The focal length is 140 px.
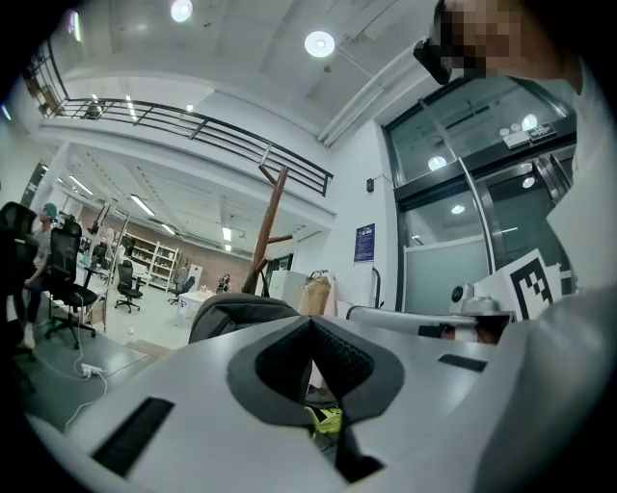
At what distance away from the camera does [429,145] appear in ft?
4.876

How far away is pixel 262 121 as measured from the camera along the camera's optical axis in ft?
8.141

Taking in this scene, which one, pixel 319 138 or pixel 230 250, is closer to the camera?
pixel 319 138

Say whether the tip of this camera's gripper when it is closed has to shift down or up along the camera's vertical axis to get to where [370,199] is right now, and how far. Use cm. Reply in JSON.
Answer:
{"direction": "up", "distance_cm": 66.6}

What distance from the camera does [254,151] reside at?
221.5 cm

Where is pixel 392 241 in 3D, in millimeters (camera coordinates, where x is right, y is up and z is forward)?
(948, 53, 1521)

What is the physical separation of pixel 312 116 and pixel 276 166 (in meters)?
2.000

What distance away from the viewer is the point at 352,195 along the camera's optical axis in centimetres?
216.8

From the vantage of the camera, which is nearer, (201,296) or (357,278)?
(357,278)

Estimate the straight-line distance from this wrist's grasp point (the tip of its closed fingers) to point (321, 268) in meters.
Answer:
2.299

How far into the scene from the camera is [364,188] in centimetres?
195.8

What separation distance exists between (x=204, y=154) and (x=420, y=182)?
2.823 m

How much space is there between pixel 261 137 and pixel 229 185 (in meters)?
1.328

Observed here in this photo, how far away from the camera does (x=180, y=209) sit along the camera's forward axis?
3077mm

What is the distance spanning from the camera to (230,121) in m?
2.115

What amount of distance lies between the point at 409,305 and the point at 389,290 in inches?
12.86

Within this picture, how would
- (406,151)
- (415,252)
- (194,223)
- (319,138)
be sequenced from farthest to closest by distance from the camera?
(194,223)
(319,138)
(406,151)
(415,252)

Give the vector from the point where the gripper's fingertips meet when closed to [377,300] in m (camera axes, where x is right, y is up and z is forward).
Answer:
(0.458, -0.325, 0.800)

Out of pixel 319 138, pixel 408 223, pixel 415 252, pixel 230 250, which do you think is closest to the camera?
pixel 415 252

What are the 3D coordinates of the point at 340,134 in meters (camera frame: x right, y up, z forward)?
(0.726, 2.585, 2.842)

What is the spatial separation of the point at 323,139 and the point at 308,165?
1165 mm

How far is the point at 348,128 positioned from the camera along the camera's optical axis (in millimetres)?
2665

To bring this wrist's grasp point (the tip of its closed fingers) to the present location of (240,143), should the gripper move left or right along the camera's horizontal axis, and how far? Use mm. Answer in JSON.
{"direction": "left", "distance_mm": 1213}

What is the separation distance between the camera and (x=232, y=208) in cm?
290.3

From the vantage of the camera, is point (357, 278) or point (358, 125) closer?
point (357, 278)

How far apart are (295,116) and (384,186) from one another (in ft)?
9.295

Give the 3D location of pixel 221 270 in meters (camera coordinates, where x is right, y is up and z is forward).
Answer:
(-3.855, -1.067, 5.770)
